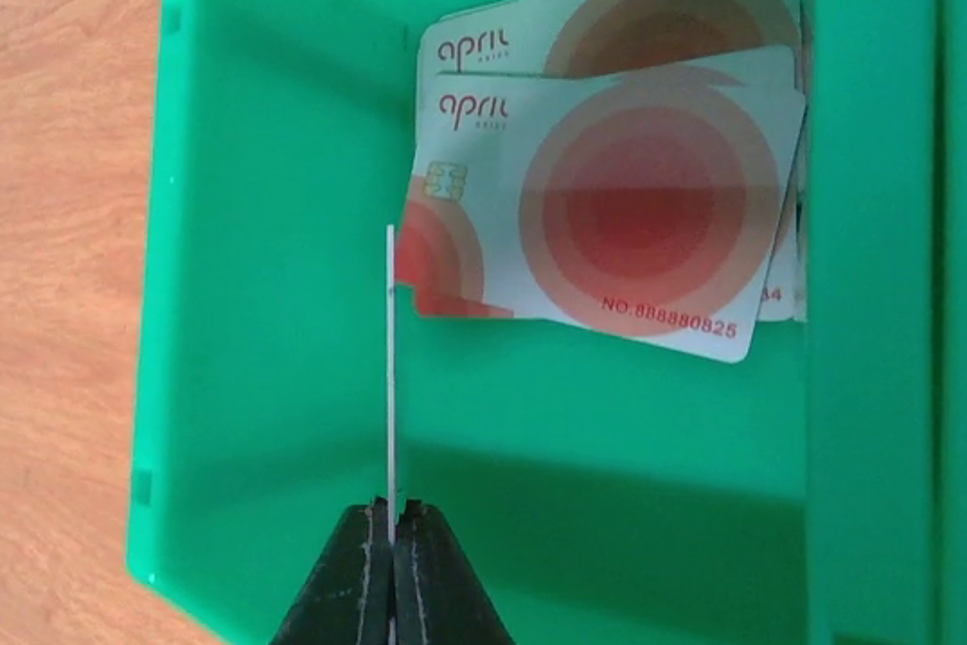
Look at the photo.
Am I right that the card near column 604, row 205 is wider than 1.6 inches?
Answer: Yes.
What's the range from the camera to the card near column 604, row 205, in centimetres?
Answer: 15.3 centimetres.
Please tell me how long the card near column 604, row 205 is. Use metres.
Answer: 0.083 metres.
